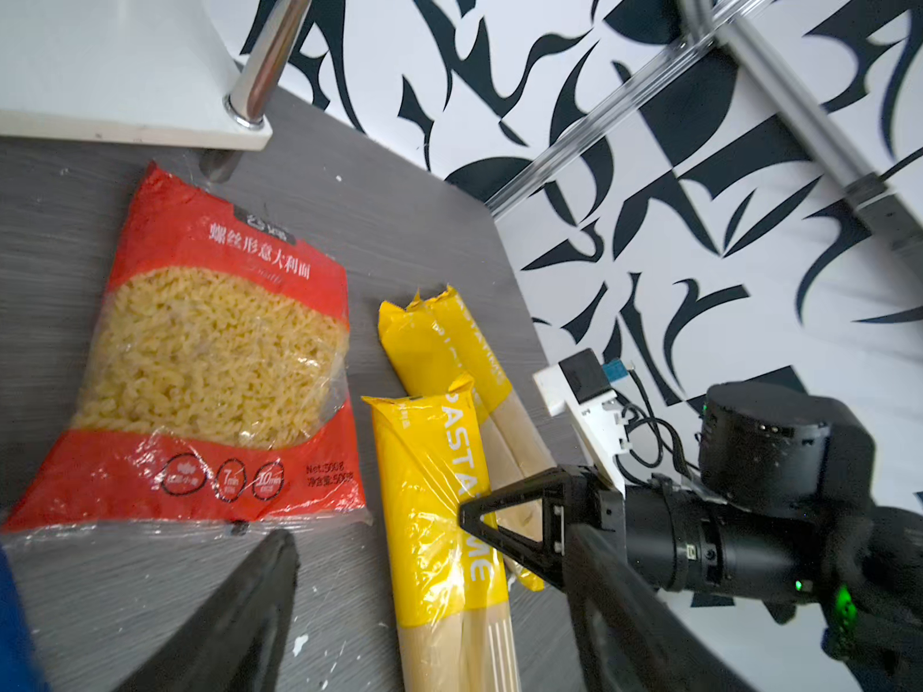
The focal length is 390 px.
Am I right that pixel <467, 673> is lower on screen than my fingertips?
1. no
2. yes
2
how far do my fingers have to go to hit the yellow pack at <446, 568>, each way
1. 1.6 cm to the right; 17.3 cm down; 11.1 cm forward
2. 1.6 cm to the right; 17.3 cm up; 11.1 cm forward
1
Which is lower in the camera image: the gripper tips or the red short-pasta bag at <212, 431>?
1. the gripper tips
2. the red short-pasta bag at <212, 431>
1
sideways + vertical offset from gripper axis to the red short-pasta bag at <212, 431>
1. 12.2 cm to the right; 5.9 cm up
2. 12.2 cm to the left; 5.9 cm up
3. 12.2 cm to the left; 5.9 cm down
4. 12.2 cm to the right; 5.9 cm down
3
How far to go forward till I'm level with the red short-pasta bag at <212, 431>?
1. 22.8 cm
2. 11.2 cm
2
